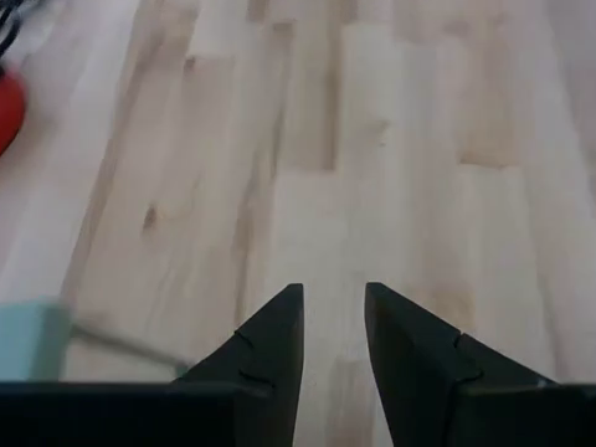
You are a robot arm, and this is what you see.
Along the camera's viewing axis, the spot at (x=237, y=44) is 13.8 in out.
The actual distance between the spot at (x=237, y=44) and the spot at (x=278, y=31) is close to 1.5 in.
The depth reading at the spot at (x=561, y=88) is 12.5 in.
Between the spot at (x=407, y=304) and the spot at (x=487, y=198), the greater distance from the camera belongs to the spot at (x=487, y=198).
